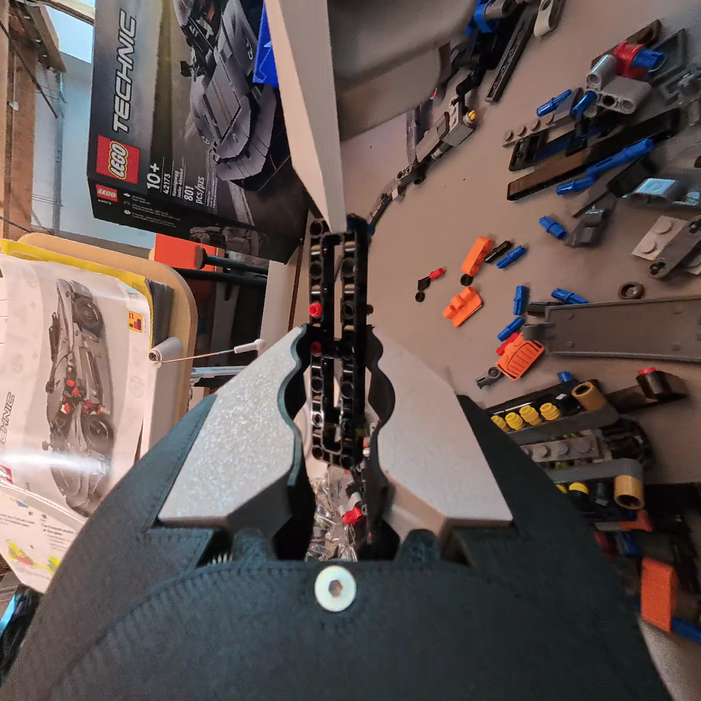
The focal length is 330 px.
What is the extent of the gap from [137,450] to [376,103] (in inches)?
12.68

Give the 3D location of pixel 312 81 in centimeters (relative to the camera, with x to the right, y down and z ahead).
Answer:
(-1.1, -7.3, 9.2)

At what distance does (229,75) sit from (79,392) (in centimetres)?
41.0

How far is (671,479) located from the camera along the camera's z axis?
0.415 feet

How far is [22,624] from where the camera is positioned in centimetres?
461.0

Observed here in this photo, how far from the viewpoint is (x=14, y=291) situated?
0.313 m

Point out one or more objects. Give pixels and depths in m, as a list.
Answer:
- blue pin (354, 219): 0.124 m
- instruction booklet (55, 373): 0.308 m
- long grey panel (630, 331): 0.140 m
- Lego box (186, 113): 0.394 m

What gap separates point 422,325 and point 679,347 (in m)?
0.144

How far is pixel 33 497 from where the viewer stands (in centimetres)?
32.6

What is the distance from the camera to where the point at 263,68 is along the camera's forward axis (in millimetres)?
365

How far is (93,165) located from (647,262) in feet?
1.613

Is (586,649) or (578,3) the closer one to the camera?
(586,649)

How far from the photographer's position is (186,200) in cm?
40.8

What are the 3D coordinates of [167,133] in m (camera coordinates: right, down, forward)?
(-0.219, -0.255, 0.388)

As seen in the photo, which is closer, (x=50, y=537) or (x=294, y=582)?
(x=294, y=582)

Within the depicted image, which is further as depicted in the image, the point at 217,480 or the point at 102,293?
the point at 102,293

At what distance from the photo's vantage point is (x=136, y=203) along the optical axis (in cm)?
39.4

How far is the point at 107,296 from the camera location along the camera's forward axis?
275 millimetres
